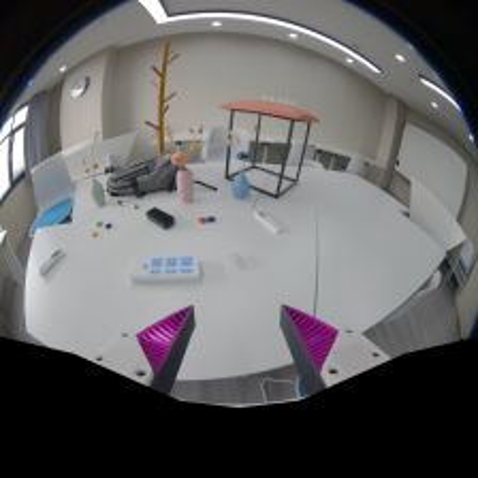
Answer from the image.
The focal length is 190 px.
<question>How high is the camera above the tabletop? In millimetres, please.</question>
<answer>431</answer>
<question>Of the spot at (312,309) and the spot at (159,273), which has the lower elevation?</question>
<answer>spot at (312,309)</answer>
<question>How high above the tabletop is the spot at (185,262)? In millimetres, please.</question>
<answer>31</answer>
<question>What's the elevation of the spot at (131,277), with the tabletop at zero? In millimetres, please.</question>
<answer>26</answer>
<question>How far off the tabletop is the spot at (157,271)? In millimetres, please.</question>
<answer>30</answer>
